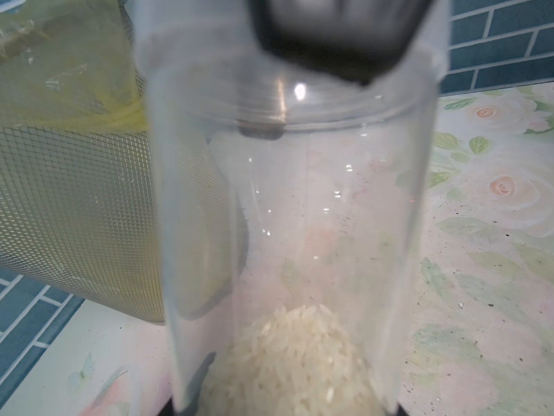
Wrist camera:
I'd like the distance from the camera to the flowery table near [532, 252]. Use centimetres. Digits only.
23.1

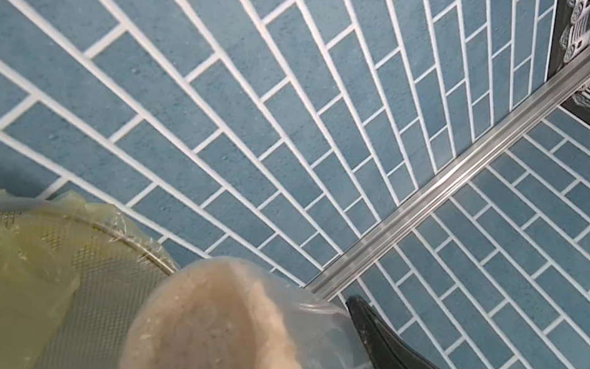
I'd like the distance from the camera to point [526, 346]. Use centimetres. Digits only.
55.3

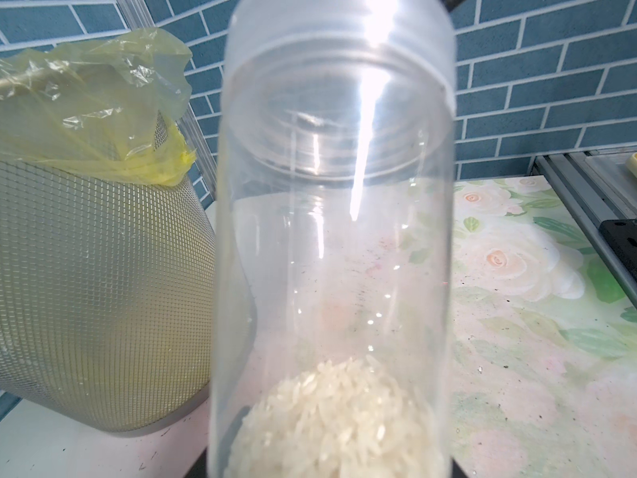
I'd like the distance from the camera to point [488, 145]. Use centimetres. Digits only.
53.5

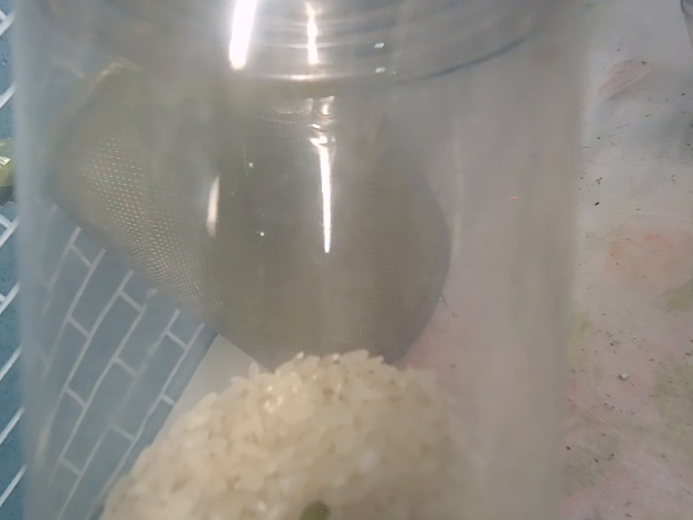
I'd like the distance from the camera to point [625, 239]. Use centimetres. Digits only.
31.5

